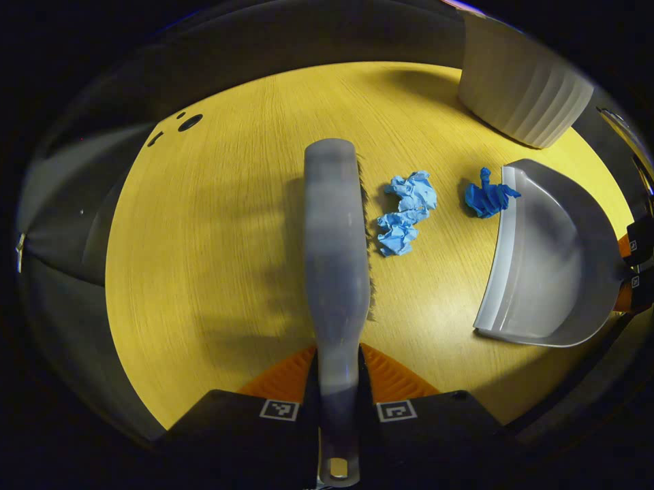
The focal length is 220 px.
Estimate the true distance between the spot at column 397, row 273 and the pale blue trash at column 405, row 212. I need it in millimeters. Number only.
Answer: 51
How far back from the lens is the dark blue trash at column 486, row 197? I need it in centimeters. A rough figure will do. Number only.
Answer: 14
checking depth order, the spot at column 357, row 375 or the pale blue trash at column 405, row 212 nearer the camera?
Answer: spot at column 357, row 375
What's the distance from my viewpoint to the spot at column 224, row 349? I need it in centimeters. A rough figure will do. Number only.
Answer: 15
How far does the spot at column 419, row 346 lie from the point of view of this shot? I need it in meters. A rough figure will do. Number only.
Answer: 0.14
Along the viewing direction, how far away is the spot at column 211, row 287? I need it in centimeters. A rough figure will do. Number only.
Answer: 16
